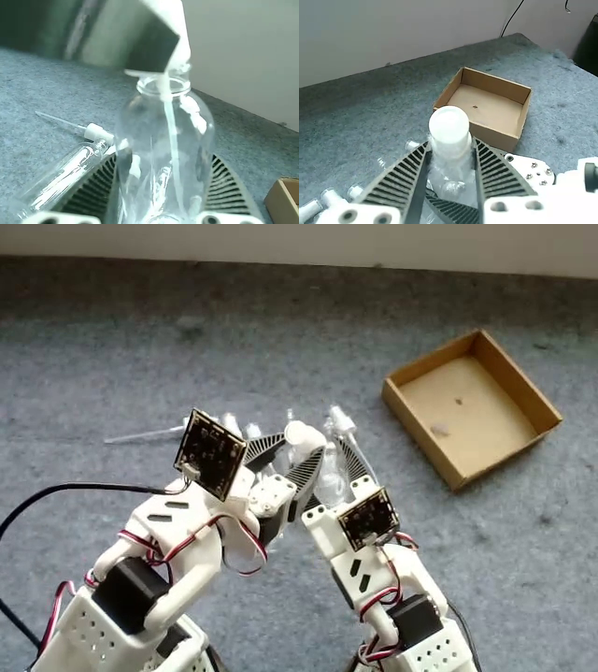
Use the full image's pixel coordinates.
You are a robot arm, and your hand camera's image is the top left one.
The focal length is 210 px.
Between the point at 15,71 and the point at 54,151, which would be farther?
the point at 15,71

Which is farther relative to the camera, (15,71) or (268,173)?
(15,71)

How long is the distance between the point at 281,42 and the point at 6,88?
49.4cm

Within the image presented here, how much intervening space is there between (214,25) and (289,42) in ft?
0.459

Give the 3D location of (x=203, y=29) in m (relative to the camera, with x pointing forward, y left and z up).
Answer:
(0.442, -0.102, 0.172)

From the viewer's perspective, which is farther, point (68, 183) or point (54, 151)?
point (54, 151)

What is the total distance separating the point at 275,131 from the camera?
0.405 meters

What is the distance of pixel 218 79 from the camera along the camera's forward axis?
46.5cm

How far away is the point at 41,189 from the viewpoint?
8.76 inches

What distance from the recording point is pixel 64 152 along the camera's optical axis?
0.274 m

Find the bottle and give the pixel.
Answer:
(163,135)

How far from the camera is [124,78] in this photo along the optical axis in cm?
48.5

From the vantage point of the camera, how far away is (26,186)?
0.226m

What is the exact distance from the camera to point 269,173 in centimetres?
30.7

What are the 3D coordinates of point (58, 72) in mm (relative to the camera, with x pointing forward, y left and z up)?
(455, 206, 85)

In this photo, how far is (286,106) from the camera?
1.353ft

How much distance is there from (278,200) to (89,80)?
1.272 feet

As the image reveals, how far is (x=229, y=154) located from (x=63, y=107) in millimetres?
278
